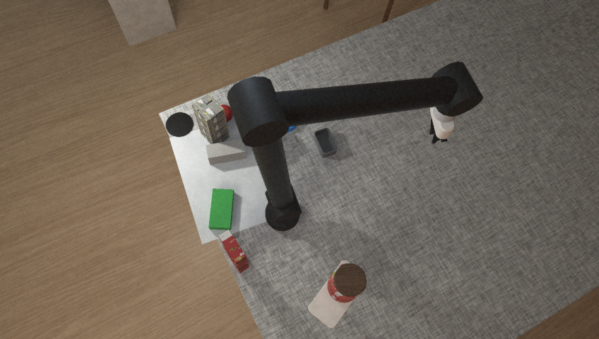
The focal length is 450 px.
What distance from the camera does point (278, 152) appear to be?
0.919m

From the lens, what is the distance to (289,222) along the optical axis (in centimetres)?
142.4

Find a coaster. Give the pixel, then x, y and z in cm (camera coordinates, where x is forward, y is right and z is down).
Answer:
(179, 124), at (156.3, -41.5, -15.5)

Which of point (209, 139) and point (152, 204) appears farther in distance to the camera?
point (152, 204)

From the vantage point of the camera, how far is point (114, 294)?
214.3cm

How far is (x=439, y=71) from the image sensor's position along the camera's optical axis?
1014 mm

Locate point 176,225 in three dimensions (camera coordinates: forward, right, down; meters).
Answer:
(2.283, -0.624, 0.284)

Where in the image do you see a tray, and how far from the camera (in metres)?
[325, 143], 1.571 metres

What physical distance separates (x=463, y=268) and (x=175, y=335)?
4.444 feet

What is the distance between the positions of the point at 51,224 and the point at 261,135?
1.911 metres

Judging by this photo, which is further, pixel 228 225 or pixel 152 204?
pixel 152 204

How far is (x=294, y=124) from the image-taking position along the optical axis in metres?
0.818

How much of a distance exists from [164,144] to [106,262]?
67.2 centimetres

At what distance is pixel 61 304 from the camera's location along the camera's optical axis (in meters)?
2.112

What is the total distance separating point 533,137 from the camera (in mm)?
1631

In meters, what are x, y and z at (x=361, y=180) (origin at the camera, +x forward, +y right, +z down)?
(1.529, 0.210, 0.037)

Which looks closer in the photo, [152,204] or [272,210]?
[272,210]

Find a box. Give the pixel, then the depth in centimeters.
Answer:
[234,251], 123.7 centimeters

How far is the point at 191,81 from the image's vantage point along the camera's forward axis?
8.535ft

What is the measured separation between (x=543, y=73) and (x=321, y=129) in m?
0.917
